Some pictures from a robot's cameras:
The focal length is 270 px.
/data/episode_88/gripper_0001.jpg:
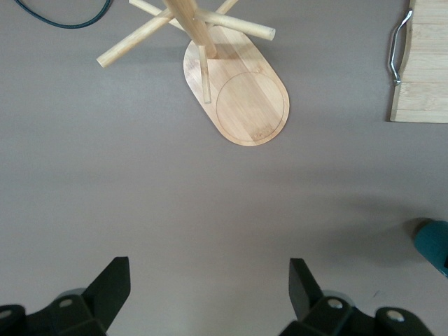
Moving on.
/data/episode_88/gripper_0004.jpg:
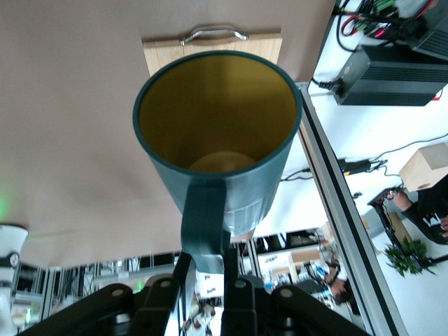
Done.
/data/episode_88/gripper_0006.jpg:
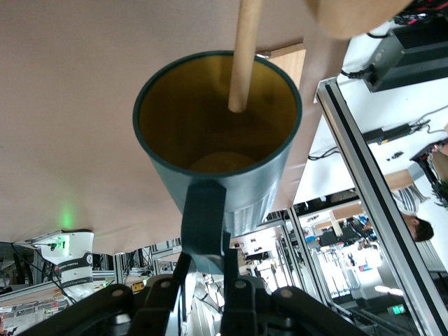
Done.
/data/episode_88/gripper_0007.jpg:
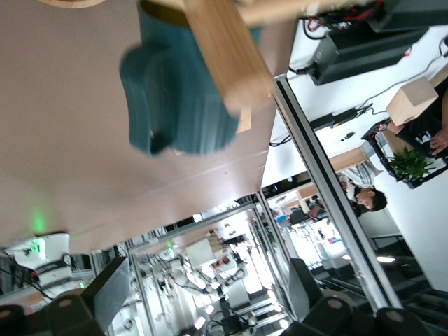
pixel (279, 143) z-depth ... 109.6 centimetres
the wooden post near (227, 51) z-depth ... 11.6 centimetres
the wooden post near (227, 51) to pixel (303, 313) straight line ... 11.9 centimetres
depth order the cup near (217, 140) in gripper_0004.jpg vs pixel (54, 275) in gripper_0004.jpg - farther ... pixel (54, 275) in gripper_0004.jpg
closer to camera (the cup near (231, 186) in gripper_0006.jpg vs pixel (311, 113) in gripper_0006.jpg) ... the cup near (231, 186) in gripper_0006.jpg
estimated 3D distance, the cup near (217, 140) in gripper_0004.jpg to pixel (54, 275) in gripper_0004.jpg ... 183.4 centimetres
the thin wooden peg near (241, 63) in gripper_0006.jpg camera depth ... 12.7 centimetres
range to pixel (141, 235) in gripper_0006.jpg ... 145.2 centimetres
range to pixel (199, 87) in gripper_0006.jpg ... 15.5 centimetres
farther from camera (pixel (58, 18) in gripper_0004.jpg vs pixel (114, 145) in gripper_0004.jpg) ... pixel (114, 145) in gripper_0004.jpg
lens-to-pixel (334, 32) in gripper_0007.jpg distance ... 57.4 centimetres
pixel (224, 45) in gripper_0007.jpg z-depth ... 11.8 centimetres
